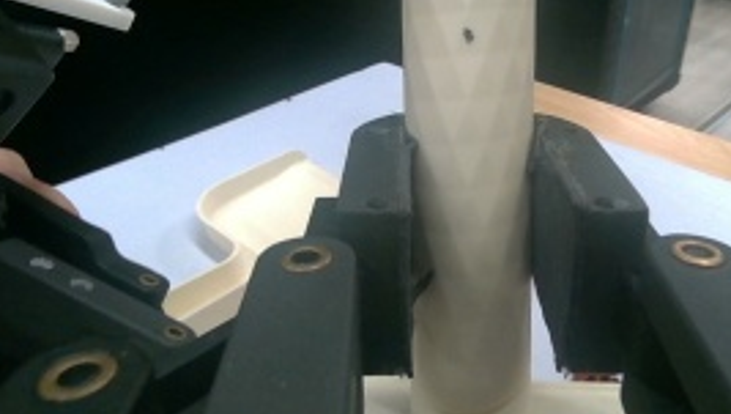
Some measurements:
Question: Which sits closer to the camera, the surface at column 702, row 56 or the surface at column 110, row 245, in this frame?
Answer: The surface at column 110, row 245

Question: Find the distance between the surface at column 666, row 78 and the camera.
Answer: Approx. 74.4 inches

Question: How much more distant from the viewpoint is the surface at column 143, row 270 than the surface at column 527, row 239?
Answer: Approx. 2.4 inches

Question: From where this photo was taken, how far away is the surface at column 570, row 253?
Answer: Approx. 3.0 inches

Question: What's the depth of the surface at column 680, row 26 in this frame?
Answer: Approx. 70.3 inches

